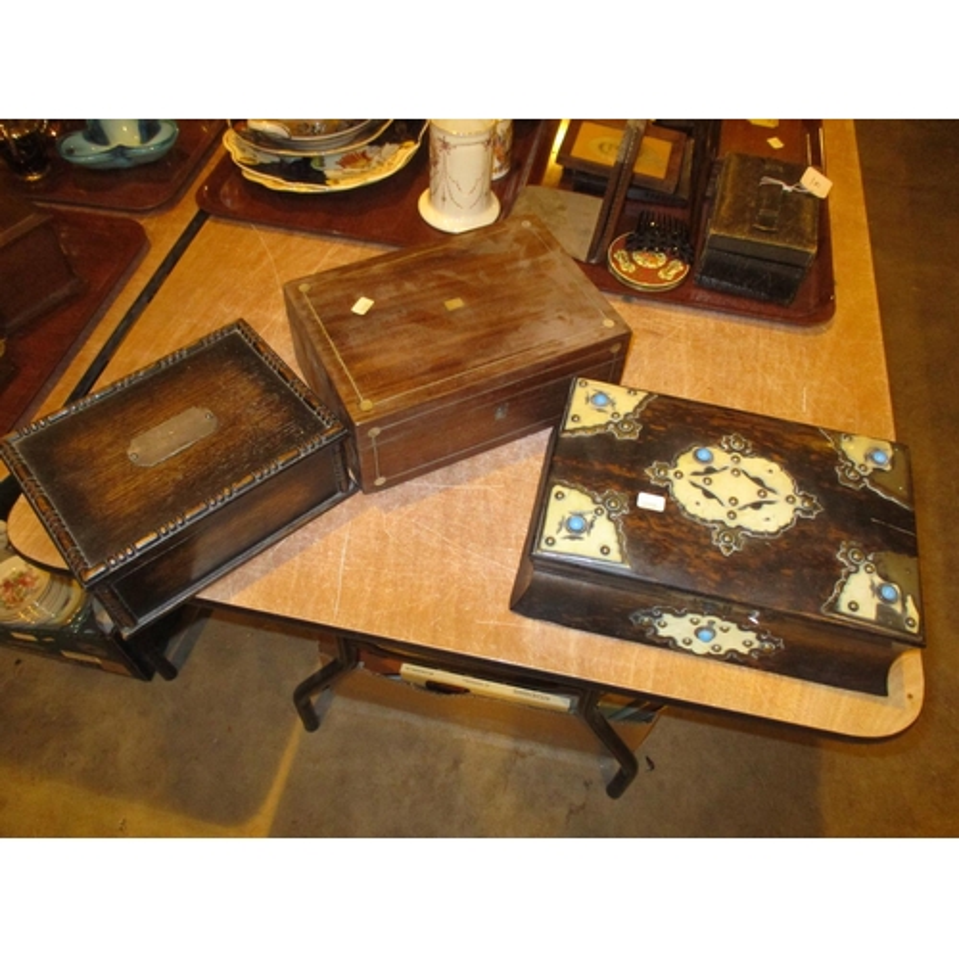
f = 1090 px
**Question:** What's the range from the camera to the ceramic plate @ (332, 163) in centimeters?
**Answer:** 120

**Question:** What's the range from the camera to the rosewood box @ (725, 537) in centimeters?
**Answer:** 90

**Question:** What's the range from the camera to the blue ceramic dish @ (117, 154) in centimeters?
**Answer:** 122

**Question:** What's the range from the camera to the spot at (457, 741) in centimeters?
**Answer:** 133

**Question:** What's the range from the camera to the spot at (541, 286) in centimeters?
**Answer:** 101

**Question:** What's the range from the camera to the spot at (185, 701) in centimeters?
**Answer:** 134

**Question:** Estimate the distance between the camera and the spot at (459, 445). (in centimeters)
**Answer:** 101

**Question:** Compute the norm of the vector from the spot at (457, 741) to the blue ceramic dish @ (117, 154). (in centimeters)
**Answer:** 79

